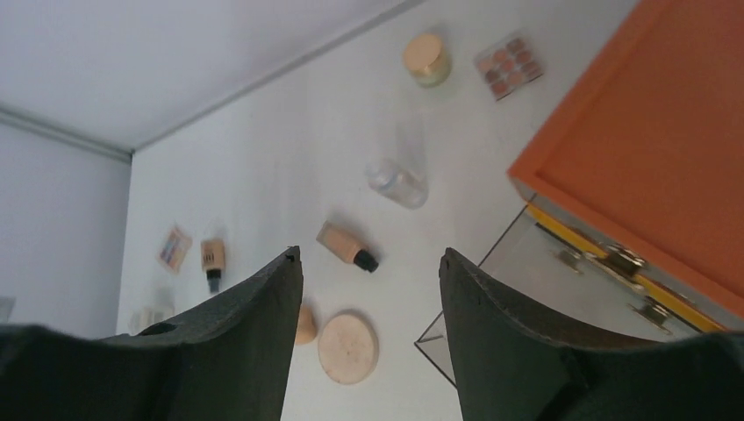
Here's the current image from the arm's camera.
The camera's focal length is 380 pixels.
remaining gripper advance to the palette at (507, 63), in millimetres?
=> 370 mm
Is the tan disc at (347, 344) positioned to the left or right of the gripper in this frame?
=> Left
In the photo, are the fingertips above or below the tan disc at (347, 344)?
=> Above
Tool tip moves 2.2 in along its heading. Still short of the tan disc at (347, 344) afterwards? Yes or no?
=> Yes
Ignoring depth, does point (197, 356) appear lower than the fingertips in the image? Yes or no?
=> Yes
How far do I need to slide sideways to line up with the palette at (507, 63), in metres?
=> 0.17 m to the right
